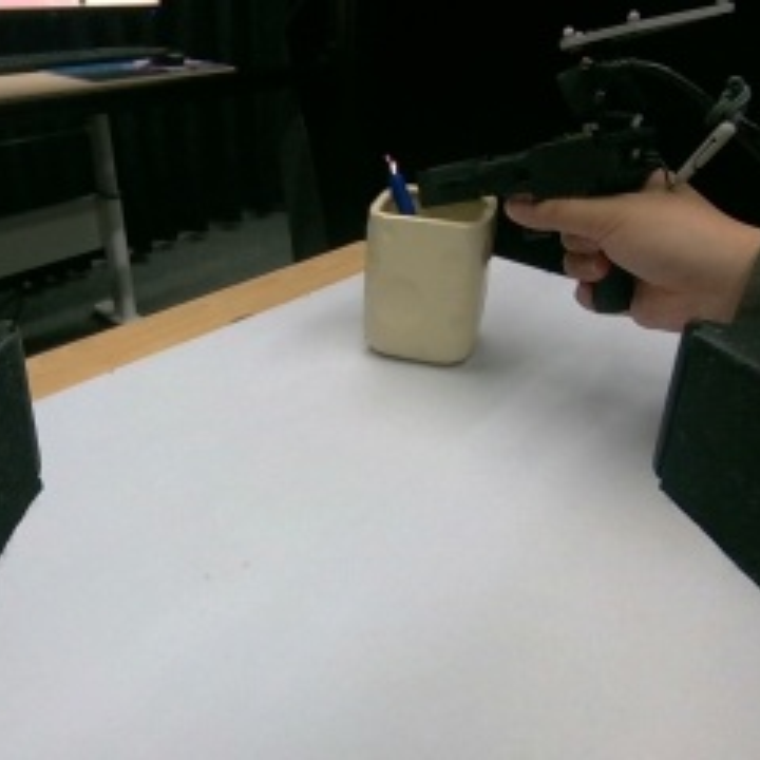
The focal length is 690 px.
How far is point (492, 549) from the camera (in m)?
0.34
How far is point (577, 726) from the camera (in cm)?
25.5
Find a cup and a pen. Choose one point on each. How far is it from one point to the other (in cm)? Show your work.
Cup: at (429, 245), depth: about 44.8 cm
Pen: at (403, 197), depth: about 48.2 cm
Difference in the image plane: about 4.2 cm
Depth difference = 48.2 - 44.8 = 3.4 cm
Total distance = sqrt(difference in the image plane^2 + depth difference^2) = sqrt(4.2^2 + 3.4^2) = 5.4 cm
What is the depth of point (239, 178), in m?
2.67
